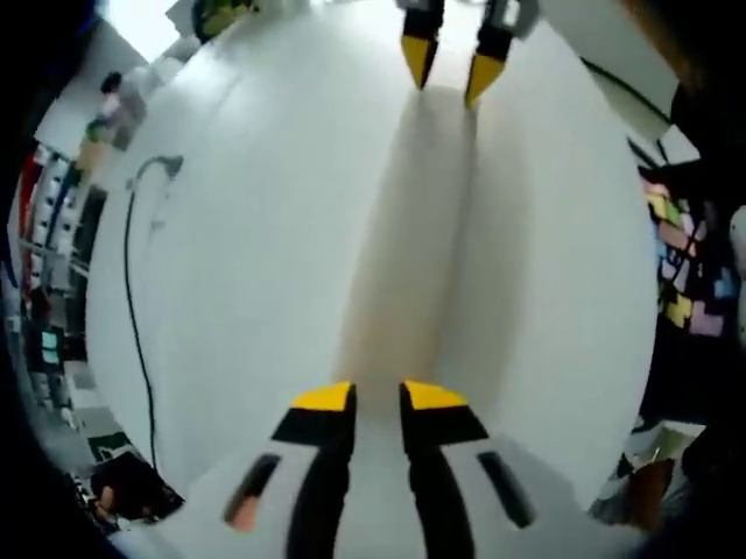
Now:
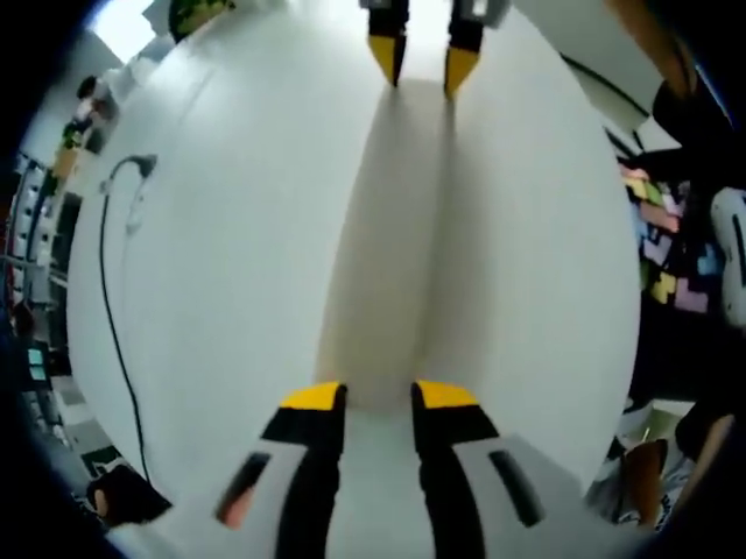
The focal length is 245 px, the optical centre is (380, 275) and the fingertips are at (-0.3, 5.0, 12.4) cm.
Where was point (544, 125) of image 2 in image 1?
[567, 135]
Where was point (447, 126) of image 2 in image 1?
[468, 135]
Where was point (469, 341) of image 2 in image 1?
[488, 350]
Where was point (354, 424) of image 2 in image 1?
[365, 426]
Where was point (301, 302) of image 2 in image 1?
[321, 306]
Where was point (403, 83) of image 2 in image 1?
[430, 88]
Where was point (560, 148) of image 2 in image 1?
[583, 159]
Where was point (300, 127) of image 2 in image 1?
[325, 133]
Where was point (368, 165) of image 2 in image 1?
[393, 171]
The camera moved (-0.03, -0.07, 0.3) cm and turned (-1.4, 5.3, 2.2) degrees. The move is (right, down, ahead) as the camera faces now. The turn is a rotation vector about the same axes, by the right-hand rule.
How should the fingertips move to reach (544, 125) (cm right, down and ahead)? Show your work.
Match in image 1: (567, 135)
Lens distortion: too large to triangulate
Depth ≈ 16.0 cm
Right of the camera ≈ 15.8 cm
Down from the camera ≈ -14.4 cm
From the fingertips = (right, down, depth) − fingertips = (15.8, -14.4, 16.0) − (-0.3, 5.0, 12.4) = (16.1, -19.4, 3.6) cm
Between the fingers? no
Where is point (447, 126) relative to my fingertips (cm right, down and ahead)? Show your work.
Match in image 1: (468, 135)
Lens distortion: too large to triangulate
Depth ≈ 13.7 cm
Right of the camera ≈ 4.5 cm
Down from the camera ≈ -10.0 cm
From the fingertips = (right, down, depth) − fingertips = (4.5, -10.0, 13.7) − (-0.3, 5.0, 12.4) = (4.8, -15.0, 1.3) cm
Between the fingers? no
